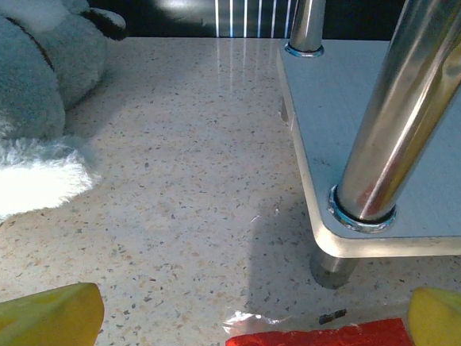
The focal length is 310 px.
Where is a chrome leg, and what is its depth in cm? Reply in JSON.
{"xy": [305, 43], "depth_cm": 23.6}
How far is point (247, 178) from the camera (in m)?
0.237
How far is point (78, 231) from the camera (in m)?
0.200
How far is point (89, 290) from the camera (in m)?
0.088
